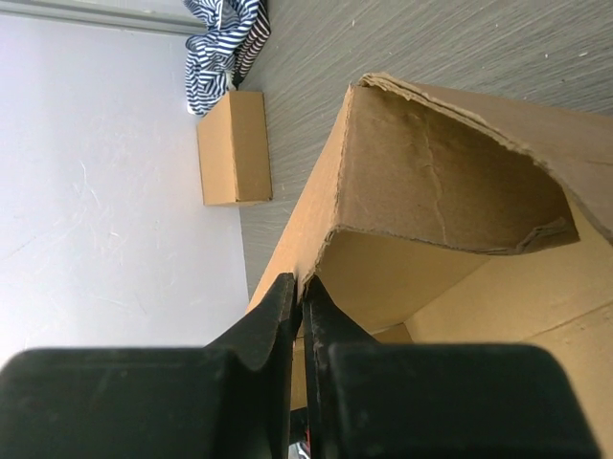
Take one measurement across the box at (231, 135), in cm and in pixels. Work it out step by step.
True size ≈ 18.2 cm
Edge pixels: (228, 92), (238, 203)
Apparent size = sqrt((238 - 228)^2 + (203 - 92)^2) = 111 px
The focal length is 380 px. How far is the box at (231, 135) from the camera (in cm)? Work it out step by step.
Depth = focal length * true size / apparent size = 380 * 18.2 / 111 = 62.3 cm
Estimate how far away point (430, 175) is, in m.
0.107
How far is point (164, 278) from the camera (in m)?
0.824
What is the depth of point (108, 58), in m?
0.759
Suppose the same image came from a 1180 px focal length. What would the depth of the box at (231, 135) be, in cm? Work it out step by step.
Depth = focal length * true size / apparent size = 1180 * 18.2 / 111 = 193.5 cm
